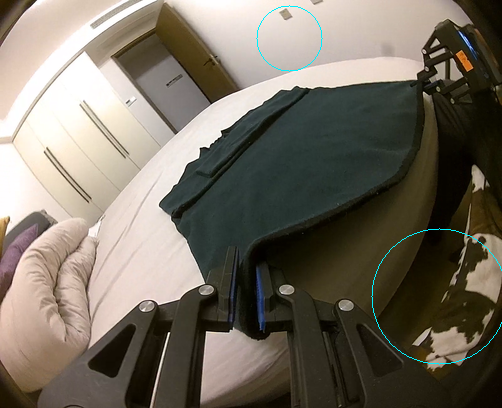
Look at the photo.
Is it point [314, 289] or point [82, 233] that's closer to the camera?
Point [314, 289].
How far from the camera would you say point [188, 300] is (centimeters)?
~7.4 cm.
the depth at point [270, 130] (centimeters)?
~44.5 cm.
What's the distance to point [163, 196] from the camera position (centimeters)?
~62.4 cm.
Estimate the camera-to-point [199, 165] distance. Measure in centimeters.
~54.8 cm.
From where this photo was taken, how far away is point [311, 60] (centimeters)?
~130.3 cm.
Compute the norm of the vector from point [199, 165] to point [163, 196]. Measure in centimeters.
~18.9 cm.
